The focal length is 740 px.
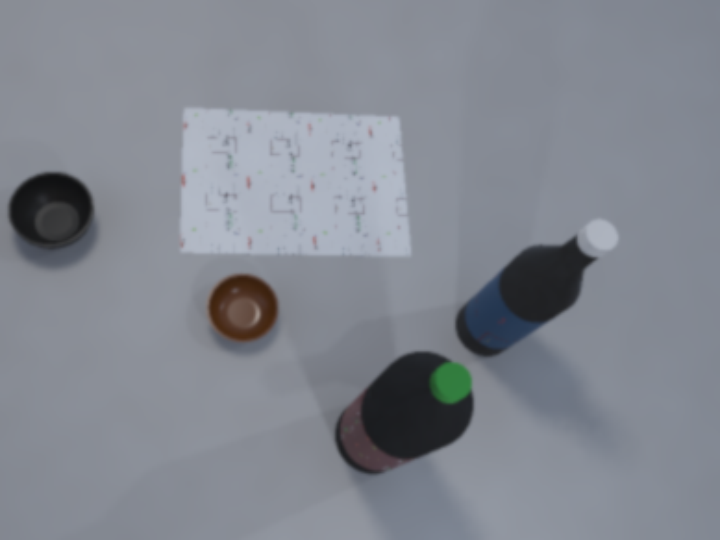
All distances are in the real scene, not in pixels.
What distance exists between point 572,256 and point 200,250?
0.450 meters

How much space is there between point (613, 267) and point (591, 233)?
1.224ft

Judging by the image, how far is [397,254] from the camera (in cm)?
96.7

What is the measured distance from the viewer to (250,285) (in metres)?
0.900

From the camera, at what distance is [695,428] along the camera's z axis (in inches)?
37.91

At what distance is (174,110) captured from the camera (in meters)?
0.978

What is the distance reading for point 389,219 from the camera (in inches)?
38.69

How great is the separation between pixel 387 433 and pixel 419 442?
3.2cm

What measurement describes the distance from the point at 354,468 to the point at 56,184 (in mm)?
497

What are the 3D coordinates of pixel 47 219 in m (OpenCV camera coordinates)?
(-0.385, -0.062, 0.886)

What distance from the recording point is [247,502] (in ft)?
2.697

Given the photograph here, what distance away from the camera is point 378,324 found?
928 mm

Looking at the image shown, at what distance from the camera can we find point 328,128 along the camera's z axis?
1.014 meters

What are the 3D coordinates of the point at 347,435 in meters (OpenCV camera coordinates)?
(-0.014, 0.179, 0.798)

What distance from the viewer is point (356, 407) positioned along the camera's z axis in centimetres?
75.5

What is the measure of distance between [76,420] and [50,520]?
10.8 cm

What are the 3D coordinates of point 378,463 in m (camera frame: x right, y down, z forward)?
(0.019, 0.202, 0.771)
